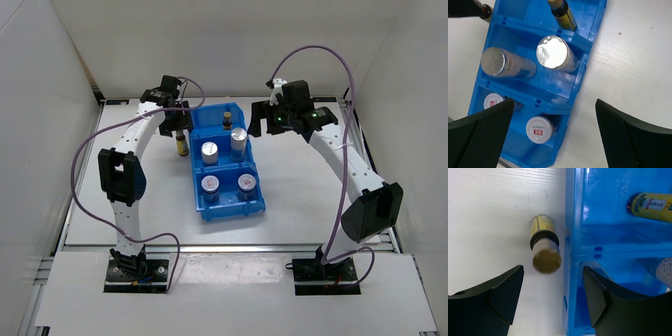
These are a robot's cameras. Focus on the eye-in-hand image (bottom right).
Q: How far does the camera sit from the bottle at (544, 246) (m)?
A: It's roughly 0.131 m from the lens.
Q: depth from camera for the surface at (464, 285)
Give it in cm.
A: That's 29.8 cm.
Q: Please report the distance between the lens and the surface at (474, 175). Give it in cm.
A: The camera is 22.0 cm from the surface at (474, 175).
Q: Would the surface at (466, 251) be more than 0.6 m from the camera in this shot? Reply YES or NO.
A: NO
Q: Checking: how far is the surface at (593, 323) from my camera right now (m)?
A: Maybe 0.104 m.
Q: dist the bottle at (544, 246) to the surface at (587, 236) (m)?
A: Approximately 0.094 m.
